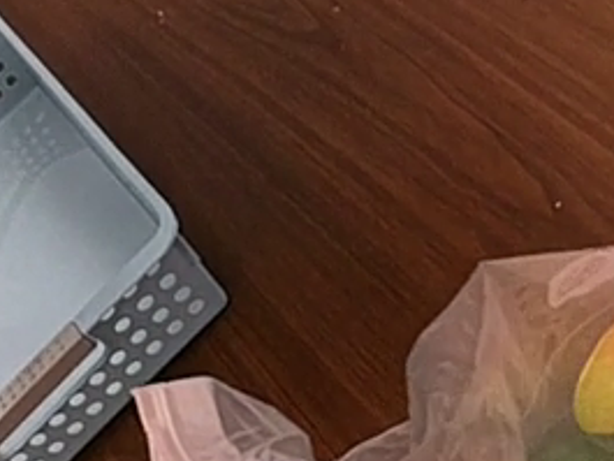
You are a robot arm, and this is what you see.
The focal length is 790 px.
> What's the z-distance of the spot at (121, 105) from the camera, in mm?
522
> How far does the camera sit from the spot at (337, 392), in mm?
362
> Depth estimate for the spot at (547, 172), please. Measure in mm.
382
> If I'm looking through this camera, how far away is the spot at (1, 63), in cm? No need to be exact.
53
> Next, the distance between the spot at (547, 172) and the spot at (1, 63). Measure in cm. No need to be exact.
38
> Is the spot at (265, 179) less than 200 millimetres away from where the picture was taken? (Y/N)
N.
